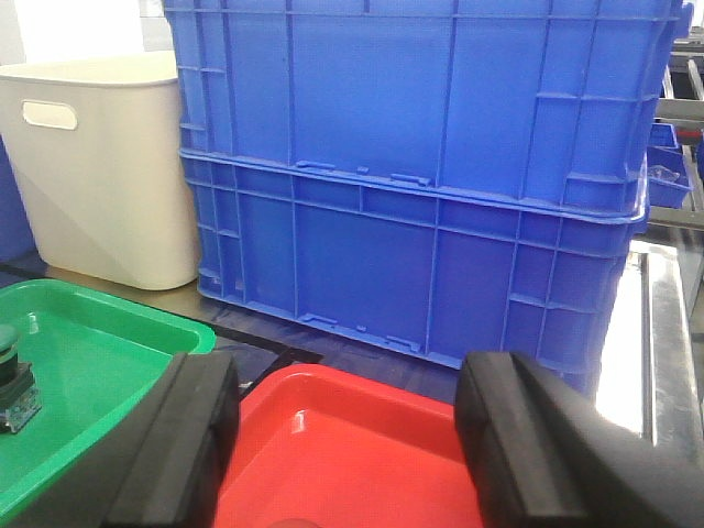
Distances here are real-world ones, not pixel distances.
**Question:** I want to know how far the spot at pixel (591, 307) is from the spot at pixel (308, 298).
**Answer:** Around 25.5cm.

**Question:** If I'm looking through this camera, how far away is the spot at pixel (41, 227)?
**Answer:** 63.4cm or so.

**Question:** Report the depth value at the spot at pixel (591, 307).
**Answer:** It's about 41.0cm away.

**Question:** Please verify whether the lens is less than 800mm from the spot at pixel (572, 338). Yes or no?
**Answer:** Yes

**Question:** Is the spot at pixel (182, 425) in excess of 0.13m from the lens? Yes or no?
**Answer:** No

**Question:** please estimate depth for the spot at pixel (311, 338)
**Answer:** Estimated at 52.8cm.

